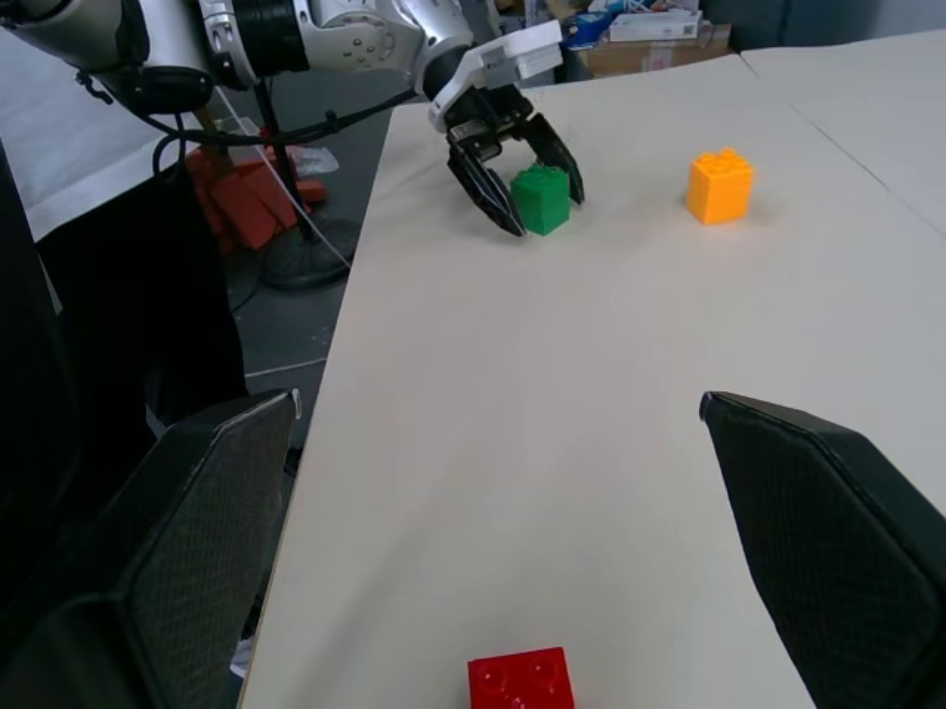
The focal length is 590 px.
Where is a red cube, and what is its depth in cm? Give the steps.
Pixel: (522, 683)
Opposite edges: (469, 677), (569, 677)
Apparent span = 569 − 469 = 100 px
Actual span ≈ 3.2 cm
Depth = focal length × actual span ÷ apparent span = 590 × 3.2 ÷ 100 = 18.9 cm
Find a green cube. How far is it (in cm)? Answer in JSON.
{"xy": [540, 198], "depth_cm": 40.7}
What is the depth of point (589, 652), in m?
0.208
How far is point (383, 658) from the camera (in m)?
0.220
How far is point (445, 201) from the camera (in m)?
0.483
